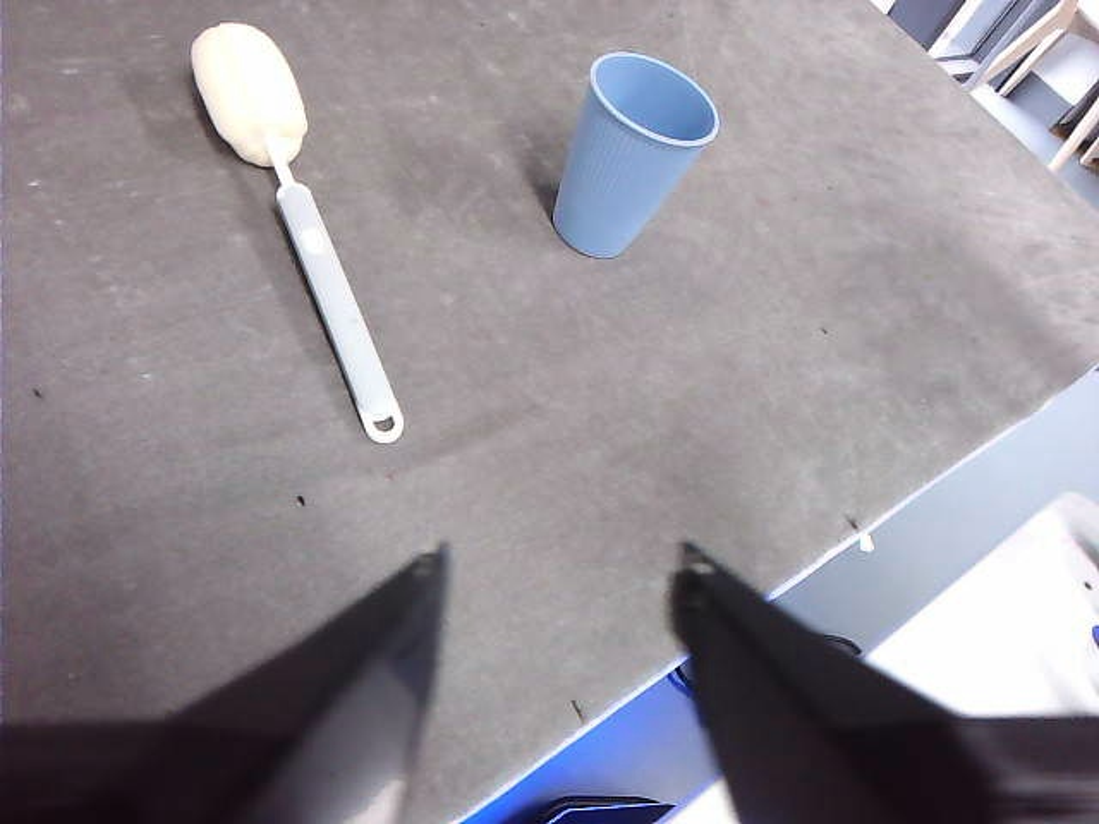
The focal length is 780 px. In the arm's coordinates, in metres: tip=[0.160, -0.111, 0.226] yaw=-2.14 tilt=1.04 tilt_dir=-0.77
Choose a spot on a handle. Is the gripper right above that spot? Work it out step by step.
Handle: pixel (371, 393)
Spot straight below the gripper: (383, 815)
Gap right in the image: about -0.033 m
Gap up in the image: about 0.185 m
Image right, in the arm's axes = (cos(yaw), sin(yaw)) = (cos(-2.14), sin(-2.14)) = (-0.539, -0.842)
Image up, in the arm's axes = (-sin(yaw), cos(yaw)) = (0.842, -0.539)
Move = gap right * image right + gap up * image up = -0.033 * (-0.539, -0.842) + 0.185 * (0.842, -0.539) = (0.174, -0.072) m
New position = tip + move = (0.160, -0.111) + (0.174, -0.072) = (0.334, -0.183) m
Length of the move = sqrt(0.174^2 + (-0.072)^2) = 0.188 m
Lined up (within 0.02 m)? 0.188 >= 0.02, so no
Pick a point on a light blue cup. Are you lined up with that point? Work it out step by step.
Light blue cup: pixel (655, 138)
Spot straight below the gripper: (383, 815)
Gap right in the image: about 0.095 m
Gap up in the image: about 0.334 m
Image right, in the arm's axes = (cos(yaw), sin(yaw)) = (cos(-2.14), sin(-2.14)) = (-0.539, -0.842)
Image up, in the arm's axes = (-sin(yaw), cos(yaw)) = (0.842, -0.539)
Move = gap right * image right + gap up * image up = 0.095 * (-0.539, -0.842) + 0.334 * (0.842, -0.539) = (0.230, -0.260) m
New position = tip + move = (0.160, -0.111) + (0.230, -0.260) = (0.390, -0.371) m
Length of the move = sqrt(0.230^2 + (-0.260)^2) = 0.347 m
Lined up (within 0.02 m)? 0.347 >= 0.02, so no
